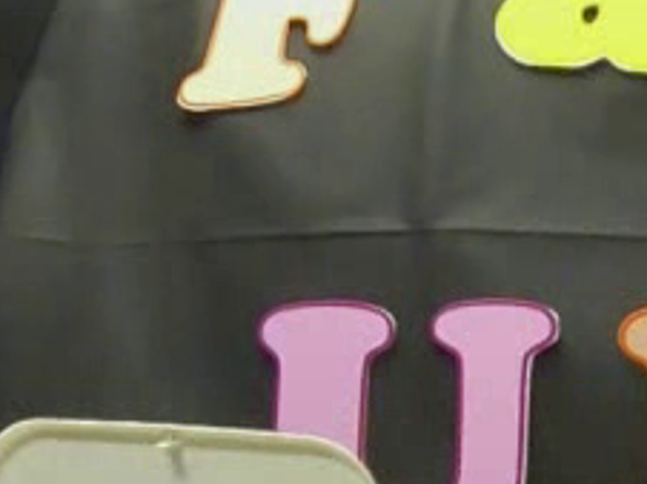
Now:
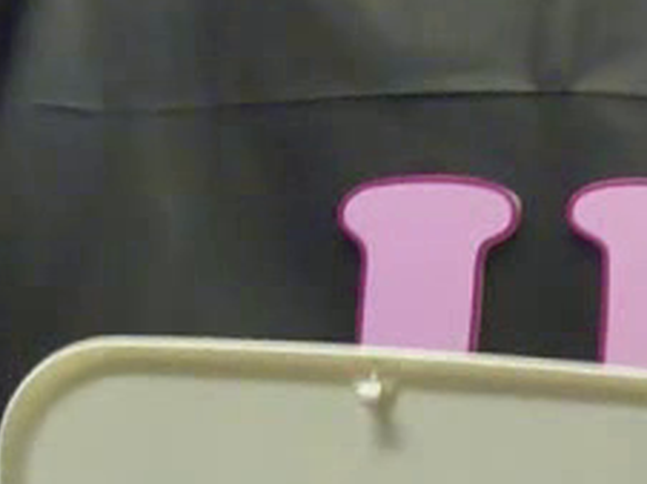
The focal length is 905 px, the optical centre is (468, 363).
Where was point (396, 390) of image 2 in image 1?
[190, 446]
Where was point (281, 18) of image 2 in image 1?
[213, 168]
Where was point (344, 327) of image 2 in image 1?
[261, 420]
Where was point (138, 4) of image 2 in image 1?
[100, 148]
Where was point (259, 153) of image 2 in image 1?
[196, 281]
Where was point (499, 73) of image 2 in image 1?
[380, 214]
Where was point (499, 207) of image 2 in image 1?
[379, 326]
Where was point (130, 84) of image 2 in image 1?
[93, 220]
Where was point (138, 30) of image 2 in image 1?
[99, 173]
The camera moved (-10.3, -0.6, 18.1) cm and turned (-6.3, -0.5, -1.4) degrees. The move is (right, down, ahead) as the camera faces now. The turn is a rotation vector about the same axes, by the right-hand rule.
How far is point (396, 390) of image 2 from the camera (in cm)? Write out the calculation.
In image 1: (190, 446)
Lens distortion: too large to triangulate
Estimated depth ≈ 20.8 cm
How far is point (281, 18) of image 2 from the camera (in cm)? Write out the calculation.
In image 1: (213, 168)
Lens distortion: too large to triangulate
Estimated depth ≈ 76.7 cm
